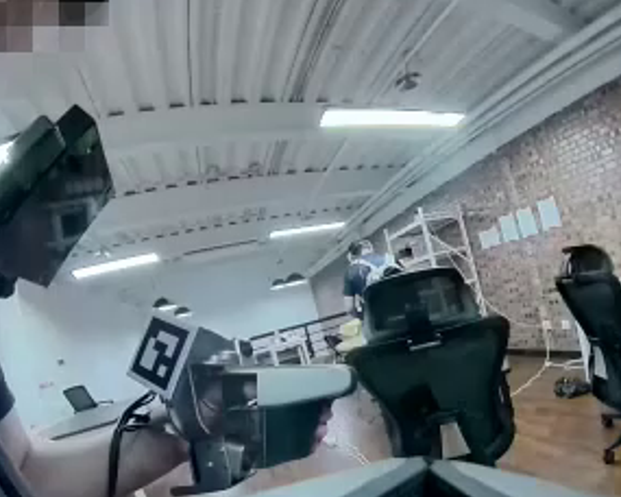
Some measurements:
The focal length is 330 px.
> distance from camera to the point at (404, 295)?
Around 0.859 m.
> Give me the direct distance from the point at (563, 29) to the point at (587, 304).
It's about 1.983 m.
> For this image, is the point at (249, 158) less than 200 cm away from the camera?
No.
